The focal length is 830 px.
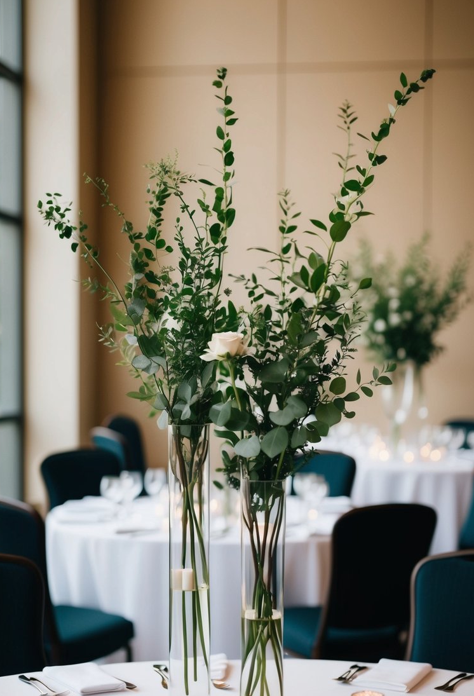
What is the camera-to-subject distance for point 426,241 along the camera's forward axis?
6.98 metres

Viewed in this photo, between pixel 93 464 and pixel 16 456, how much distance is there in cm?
210

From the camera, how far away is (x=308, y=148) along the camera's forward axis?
7388 mm

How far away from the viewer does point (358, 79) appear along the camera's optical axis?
7.30m

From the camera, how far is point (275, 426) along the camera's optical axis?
5.01ft

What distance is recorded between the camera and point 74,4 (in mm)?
6763

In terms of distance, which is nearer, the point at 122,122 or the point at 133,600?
the point at 133,600

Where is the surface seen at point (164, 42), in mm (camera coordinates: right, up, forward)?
(-641, 2717, 7459)

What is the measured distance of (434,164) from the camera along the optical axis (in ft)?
23.9

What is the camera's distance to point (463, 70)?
7228 millimetres

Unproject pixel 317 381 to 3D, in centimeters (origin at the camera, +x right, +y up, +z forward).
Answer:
(15, -6, 155)

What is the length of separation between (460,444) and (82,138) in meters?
3.92

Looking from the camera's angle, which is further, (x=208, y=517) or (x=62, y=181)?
(x=62, y=181)

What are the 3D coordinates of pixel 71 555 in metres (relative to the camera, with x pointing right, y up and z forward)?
(-0.73, -0.91, 3.67)

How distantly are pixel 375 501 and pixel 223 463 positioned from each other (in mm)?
4088

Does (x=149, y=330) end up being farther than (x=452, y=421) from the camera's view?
No

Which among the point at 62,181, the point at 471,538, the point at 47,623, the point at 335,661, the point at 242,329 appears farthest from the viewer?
the point at 62,181

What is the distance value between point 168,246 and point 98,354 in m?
5.89

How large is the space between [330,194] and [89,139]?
85.9 inches

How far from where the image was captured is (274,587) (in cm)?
150

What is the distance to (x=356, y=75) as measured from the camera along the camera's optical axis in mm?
7299

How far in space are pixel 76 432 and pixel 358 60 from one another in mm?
4001

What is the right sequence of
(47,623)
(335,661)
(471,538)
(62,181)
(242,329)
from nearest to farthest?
(242,329) → (335,661) → (47,623) → (471,538) → (62,181)
